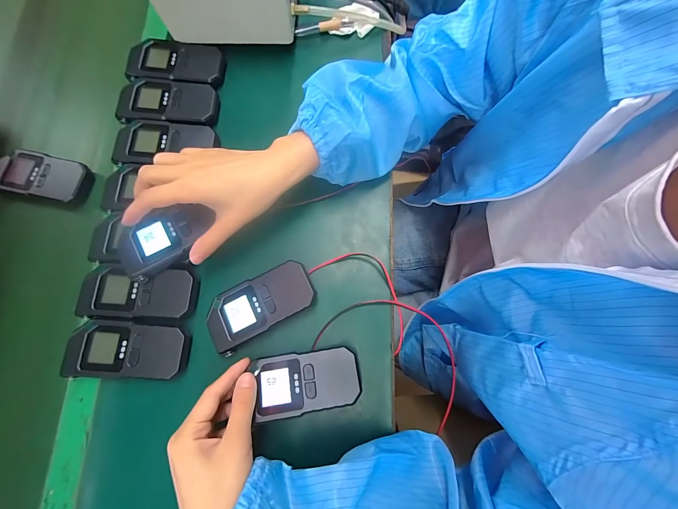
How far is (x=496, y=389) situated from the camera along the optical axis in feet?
0.772

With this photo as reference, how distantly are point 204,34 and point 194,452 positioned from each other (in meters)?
0.454

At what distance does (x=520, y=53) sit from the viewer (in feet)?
0.794

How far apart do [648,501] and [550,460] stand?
0.046m

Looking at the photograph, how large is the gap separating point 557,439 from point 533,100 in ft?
0.832

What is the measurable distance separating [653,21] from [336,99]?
0.766ft

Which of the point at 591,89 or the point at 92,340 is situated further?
the point at 92,340

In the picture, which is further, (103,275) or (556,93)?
(103,275)

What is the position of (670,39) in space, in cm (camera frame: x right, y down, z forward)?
(17.3, -11.2, 15.3)

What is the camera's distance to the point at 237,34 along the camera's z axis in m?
0.369

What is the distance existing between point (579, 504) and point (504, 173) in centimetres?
24.9

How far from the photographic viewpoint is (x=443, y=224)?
494 mm

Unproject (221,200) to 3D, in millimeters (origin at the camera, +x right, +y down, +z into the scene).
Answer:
(-112, -51, 279)

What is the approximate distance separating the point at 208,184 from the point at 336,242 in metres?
0.147

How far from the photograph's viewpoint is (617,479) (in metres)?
0.153

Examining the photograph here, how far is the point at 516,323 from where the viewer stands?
252 millimetres

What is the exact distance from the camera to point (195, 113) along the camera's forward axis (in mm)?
361

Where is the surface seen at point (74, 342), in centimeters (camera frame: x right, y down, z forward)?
(-27.0, 8.9, 30.0)

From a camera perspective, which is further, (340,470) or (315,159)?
(315,159)

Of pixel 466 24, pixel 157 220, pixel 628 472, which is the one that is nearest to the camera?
pixel 628 472

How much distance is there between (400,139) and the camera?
31.8 cm

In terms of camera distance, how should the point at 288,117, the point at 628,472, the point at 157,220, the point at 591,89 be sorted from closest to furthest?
1. the point at 628,472
2. the point at 591,89
3. the point at 157,220
4. the point at 288,117

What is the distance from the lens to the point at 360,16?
1.266ft
